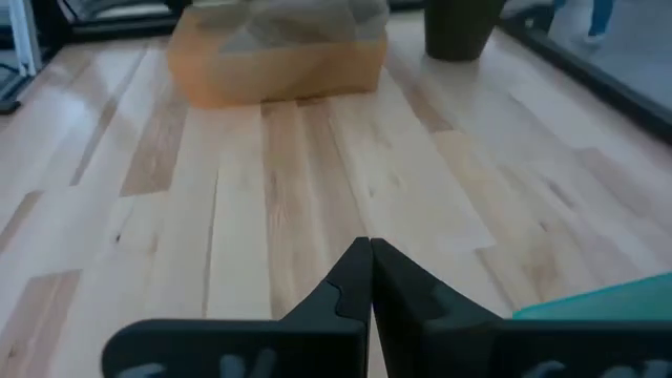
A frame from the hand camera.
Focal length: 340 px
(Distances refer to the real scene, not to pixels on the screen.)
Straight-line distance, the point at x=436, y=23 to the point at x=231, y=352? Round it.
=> 51 centimeters
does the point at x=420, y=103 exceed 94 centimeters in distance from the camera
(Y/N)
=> N
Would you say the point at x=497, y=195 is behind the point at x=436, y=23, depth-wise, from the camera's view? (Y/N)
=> N
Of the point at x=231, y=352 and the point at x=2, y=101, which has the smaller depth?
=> the point at x=231, y=352
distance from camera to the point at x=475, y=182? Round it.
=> 31 centimeters
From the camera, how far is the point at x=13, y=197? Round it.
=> 31 centimeters
